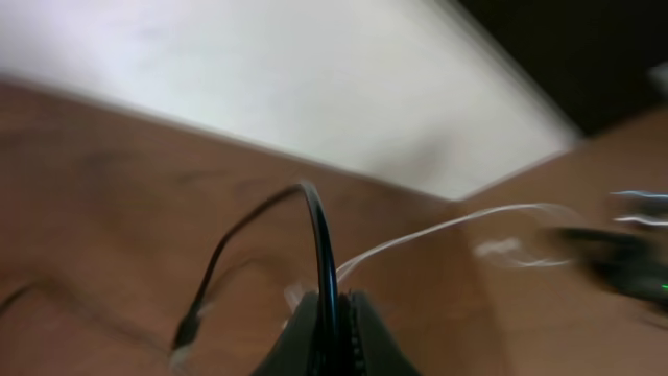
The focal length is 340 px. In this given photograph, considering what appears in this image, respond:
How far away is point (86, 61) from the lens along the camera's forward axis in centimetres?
41.8

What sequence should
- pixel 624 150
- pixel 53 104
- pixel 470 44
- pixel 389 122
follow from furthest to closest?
pixel 624 150 → pixel 389 122 → pixel 470 44 → pixel 53 104

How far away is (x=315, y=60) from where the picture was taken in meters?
0.485

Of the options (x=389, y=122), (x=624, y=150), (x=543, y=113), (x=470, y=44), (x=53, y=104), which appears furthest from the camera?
(x=624, y=150)

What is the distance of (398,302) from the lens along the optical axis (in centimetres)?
70.7

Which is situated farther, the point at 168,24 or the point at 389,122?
the point at 389,122

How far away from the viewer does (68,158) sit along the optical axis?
41.3 centimetres

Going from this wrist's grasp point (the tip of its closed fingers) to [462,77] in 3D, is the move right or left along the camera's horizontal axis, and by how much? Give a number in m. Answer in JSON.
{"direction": "right", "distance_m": 0.217}

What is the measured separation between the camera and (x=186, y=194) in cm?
49.7

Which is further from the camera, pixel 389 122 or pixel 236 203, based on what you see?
pixel 389 122

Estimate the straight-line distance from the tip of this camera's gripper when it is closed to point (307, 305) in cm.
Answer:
1.6

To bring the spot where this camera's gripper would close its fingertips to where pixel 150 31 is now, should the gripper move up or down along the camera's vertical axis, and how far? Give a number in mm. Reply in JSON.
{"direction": "up", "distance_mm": 220}

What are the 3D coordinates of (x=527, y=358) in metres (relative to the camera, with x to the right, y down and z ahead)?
(0.519, 0.463, 0.913)

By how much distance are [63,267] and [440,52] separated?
22.21 inches

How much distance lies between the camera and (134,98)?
0.486 metres

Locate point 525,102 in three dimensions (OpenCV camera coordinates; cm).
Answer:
(38.2, -17.3, 68.2)

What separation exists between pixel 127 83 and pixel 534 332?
3.548ft

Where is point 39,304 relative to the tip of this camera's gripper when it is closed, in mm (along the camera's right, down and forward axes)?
(-300, 84, 245)

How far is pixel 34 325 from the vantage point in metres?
0.332

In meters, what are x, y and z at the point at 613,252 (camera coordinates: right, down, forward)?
(0.332, 0.077, 0.403)

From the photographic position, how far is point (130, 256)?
0.413 metres

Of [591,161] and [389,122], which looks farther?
[591,161]

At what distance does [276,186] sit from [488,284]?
756 mm

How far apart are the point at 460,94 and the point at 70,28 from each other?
0.580m

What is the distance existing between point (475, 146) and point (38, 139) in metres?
0.801

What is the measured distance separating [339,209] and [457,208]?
1.825 feet

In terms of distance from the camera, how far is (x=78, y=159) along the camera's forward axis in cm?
42.0
